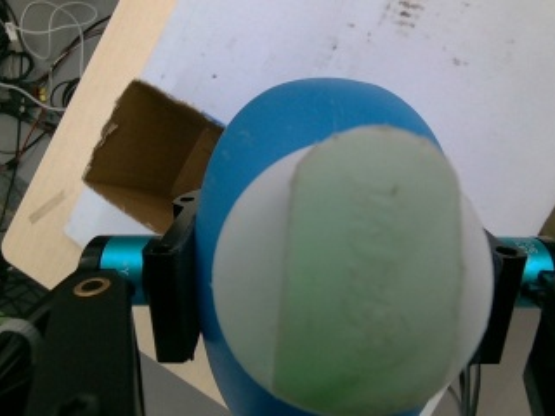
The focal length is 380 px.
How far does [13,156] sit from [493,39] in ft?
4.803

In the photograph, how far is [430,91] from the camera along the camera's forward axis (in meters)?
0.419

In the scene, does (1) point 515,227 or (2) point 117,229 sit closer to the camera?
(1) point 515,227

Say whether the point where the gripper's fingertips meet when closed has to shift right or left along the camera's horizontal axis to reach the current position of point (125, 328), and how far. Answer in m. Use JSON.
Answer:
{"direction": "left", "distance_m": 0.037}

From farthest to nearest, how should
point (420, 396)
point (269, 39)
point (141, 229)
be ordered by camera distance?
point (141, 229)
point (269, 39)
point (420, 396)

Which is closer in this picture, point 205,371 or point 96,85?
point 205,371

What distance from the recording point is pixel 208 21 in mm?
469

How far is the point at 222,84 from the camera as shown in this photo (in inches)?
18.27

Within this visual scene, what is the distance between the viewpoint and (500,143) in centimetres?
40.5

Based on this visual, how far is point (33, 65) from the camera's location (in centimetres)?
129.2

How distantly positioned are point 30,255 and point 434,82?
577 mm

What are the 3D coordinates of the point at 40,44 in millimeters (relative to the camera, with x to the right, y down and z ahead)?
(-809, -561, 1289)

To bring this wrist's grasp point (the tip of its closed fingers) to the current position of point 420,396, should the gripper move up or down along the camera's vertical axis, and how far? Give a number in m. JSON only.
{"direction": "down", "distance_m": 0.023}

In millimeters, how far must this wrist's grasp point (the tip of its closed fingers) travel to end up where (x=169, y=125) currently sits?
320

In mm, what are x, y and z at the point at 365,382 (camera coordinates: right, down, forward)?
(14, 28, 60)

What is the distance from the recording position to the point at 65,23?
1.274 metres

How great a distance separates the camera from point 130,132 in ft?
1.128

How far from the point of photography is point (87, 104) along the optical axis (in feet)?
1.686

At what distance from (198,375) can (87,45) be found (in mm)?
1211

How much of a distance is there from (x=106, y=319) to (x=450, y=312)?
0.058 m

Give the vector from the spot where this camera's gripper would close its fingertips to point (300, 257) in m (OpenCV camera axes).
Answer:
(-0.008, 0.000, -0.055)

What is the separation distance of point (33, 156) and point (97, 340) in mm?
1486

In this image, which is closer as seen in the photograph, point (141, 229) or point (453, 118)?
point (453, 118)

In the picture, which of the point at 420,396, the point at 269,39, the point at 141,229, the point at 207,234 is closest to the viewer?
the point at 420,396

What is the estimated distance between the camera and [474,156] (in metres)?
0.410

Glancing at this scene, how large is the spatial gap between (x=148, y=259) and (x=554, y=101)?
469mm

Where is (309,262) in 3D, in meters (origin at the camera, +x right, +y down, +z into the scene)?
(0.005, 0.009, 0.059)
